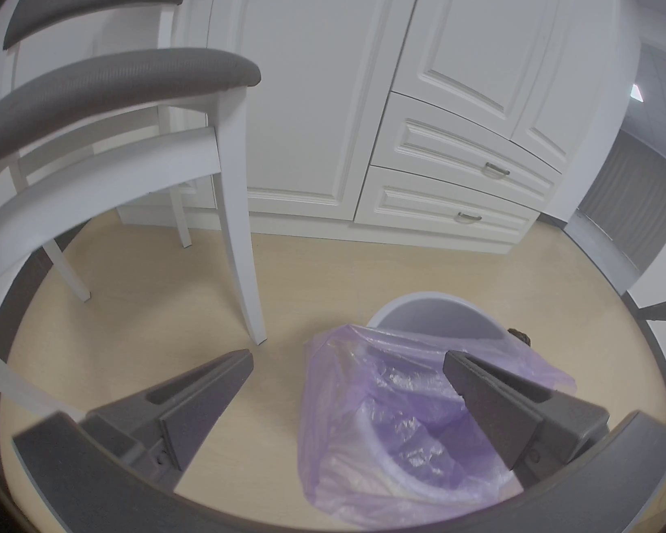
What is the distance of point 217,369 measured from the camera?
7.4 centimetres

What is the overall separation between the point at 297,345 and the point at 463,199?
2.072ft

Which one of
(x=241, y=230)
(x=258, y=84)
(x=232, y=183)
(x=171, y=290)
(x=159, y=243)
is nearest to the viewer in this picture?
(x=232, y=183)

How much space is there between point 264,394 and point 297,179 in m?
0.480

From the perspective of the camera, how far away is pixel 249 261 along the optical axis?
250mm

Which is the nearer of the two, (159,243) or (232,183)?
(232,183)

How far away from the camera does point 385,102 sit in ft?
1.238

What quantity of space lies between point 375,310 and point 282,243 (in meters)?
0.331

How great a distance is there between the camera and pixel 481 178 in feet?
1.693

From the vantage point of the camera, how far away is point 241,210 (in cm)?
19.8

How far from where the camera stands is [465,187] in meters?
0.541

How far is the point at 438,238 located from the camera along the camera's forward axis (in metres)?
0.700

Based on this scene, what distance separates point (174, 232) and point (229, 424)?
0.561m

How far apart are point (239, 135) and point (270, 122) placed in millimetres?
327

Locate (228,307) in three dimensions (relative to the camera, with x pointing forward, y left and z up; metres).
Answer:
(0.445, 0.235, -0.093)

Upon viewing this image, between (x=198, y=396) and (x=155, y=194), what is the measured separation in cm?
68.2

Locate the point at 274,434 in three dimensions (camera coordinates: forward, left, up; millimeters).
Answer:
(297, 101, -282)

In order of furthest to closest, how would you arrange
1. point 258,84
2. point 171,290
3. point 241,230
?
point 171,290, point 258,84, point 241,230

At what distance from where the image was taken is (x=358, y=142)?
0.443 metres

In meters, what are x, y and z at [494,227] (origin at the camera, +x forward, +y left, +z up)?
(0.667, -0.622, 0.143)

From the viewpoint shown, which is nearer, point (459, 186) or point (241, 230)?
point (241, 230)

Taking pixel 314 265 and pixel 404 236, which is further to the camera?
pixel 404 236

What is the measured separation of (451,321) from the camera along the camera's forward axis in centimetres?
26.5
